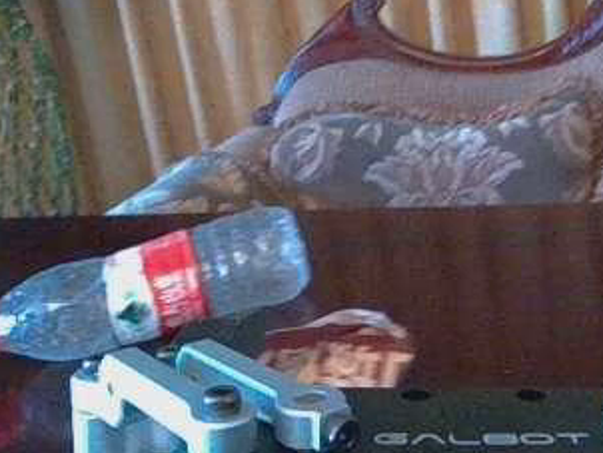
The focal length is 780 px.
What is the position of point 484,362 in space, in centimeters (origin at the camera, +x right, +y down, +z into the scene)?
(9.5, 7.1, 40.8)

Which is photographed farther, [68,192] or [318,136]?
[68,192]

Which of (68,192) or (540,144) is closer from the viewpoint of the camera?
(540,144)

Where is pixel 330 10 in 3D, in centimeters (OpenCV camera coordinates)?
(8.8, -66.4, 236.7)

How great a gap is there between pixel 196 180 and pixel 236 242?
1.173 metres

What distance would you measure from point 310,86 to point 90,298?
55.90 inches

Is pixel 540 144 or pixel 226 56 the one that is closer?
pixel 540 144

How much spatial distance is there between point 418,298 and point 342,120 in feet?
3.864

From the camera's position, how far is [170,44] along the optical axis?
263.9cm

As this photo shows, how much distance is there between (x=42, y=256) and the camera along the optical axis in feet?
2.279

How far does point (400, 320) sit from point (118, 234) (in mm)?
323

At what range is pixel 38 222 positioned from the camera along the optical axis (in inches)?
30.88

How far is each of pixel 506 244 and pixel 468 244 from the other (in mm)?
27

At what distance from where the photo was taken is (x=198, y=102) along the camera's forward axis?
8.729 ft

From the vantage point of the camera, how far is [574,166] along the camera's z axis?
146.4 cm

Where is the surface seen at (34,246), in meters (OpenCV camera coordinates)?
(-0.227, 0.015, 0.721)

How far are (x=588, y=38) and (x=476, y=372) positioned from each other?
1.399 m

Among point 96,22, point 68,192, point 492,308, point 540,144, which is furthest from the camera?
point 96,22

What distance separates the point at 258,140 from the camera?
1851 millimetres

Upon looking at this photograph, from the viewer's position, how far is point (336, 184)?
161.4cm

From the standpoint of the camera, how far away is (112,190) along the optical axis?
2.955 meters

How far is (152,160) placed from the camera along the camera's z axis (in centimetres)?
282.6

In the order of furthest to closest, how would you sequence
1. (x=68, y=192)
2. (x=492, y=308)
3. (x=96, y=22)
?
1. (x=96, y=22)
2. (x=68, y=192)
3. (x=492, y=308)
